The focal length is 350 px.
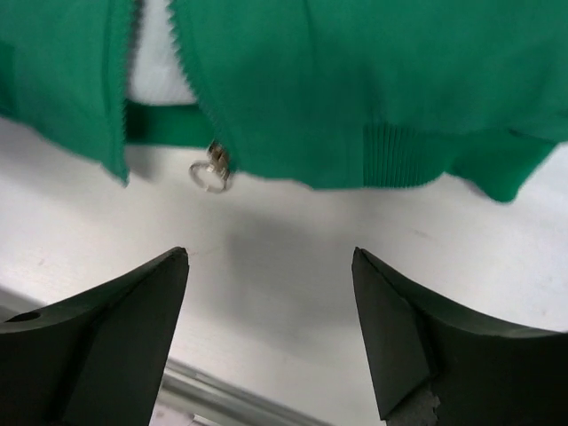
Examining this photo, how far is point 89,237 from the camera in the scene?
0.669ft

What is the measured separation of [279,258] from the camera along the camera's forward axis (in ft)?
0.62

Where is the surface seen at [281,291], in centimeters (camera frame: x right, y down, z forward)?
(-0.1, 4.2, 19.9)

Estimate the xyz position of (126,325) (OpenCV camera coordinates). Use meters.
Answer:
(-0.041, 0.028, 0.091)

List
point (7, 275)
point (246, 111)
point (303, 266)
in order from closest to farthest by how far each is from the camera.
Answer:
point (246, 111), point (303, 266), point (7, 275)

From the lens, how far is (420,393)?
76mm

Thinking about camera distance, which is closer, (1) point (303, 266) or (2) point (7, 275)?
(1) point (303, 266)

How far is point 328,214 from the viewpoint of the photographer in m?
0.18

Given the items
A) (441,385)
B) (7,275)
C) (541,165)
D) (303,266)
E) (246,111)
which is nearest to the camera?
(441,385)

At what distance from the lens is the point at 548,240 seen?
0.16 metres

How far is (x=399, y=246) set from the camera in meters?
0.18

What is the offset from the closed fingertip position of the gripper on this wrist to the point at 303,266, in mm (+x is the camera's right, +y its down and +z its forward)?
(17, 10, 40)

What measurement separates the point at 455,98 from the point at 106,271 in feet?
0.68

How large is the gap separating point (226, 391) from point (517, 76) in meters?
0.24

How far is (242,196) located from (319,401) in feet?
0.49

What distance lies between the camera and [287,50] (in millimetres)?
107

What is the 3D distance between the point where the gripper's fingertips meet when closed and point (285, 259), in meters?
0.04

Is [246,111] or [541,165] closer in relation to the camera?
[246,111]

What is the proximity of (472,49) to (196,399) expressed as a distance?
26.2 centimetres

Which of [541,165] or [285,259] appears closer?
[541,165]

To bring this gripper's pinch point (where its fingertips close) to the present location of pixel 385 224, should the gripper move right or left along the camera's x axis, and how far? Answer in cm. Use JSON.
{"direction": "right", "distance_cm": 5.7}

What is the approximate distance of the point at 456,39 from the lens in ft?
0.32

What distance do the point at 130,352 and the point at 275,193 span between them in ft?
0.34

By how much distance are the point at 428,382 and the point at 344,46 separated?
3.64 inches

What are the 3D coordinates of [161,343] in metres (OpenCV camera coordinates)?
(-0.041, 0.042, 0.117)

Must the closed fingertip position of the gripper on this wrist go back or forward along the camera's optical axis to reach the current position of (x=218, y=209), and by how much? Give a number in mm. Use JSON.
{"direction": "forward", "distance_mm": 34}

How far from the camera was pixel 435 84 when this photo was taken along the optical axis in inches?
4.12
